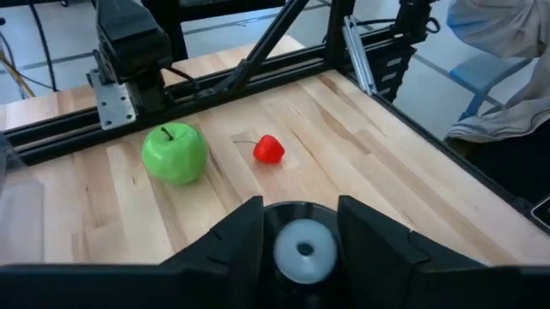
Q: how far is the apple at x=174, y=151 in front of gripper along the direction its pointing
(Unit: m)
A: 0.220 m.
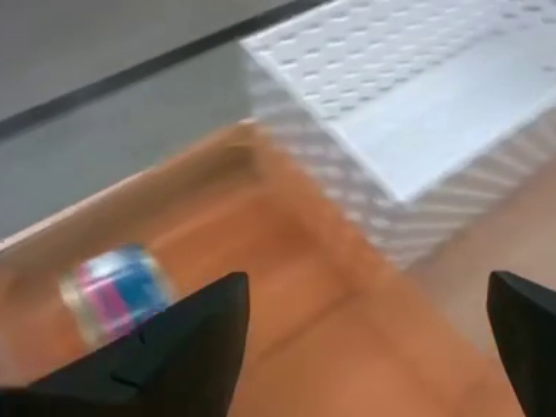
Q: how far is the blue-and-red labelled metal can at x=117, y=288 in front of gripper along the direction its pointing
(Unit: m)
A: 0.112 m.
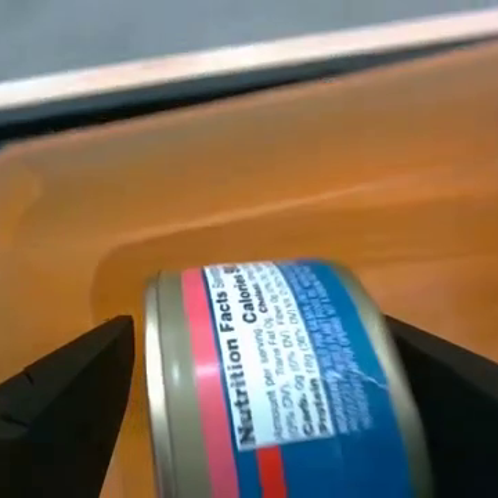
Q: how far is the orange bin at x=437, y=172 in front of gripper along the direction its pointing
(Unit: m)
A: 0.065 m.
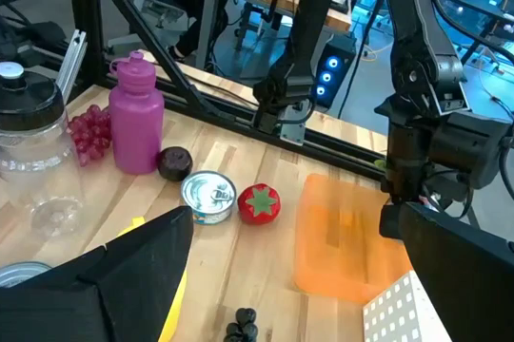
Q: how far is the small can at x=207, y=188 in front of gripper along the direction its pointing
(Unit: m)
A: 0.343 m.
